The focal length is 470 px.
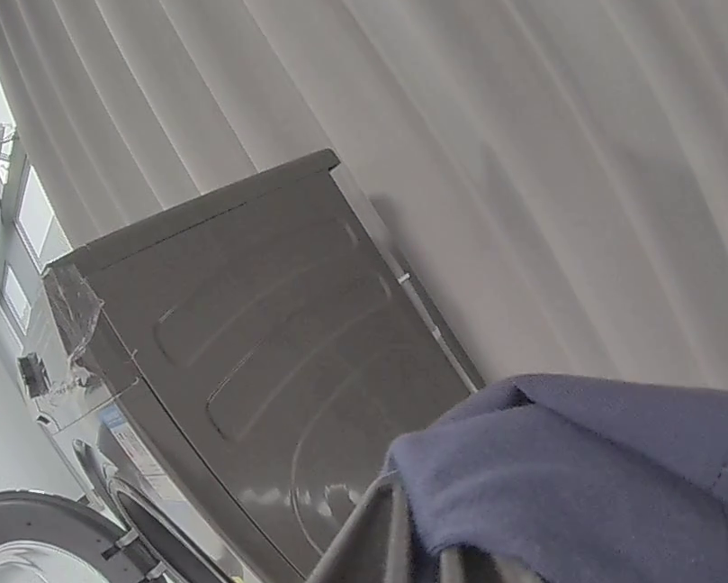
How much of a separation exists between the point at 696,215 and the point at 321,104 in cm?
61.9

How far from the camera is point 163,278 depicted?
42.9cm

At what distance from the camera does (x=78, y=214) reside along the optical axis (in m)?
1.438

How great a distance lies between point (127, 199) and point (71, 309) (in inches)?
39.21

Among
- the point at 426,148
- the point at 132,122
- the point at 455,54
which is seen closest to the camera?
the point at 455,54

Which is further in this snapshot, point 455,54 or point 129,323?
point 455,54

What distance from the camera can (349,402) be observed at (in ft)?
1.737

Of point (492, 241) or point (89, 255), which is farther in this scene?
point (492, 241)

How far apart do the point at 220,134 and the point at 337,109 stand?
12.71 inches

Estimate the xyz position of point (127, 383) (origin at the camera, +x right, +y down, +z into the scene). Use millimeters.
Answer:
(-203, 82, 383)

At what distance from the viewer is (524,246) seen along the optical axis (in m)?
0.746

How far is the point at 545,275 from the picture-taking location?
2.419ft

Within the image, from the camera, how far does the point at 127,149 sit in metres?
1.149

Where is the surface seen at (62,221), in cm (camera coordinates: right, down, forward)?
(-107.6, -22.2, 150.4)

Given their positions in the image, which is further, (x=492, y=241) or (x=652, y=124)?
(x=492, y=241)

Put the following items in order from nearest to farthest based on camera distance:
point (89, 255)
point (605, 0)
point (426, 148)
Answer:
point (89, 255)
point (605, 0)
point (426, 148)

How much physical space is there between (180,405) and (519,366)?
0.606 m

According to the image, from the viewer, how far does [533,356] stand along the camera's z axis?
811 millimetres

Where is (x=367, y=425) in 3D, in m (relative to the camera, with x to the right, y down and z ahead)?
(0.003, 0.154, 0.534)

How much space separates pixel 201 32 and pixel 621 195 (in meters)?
0.850

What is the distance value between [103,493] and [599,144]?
997 millimetres

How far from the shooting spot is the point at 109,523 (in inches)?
29.00

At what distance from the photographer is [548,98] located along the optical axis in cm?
62.6
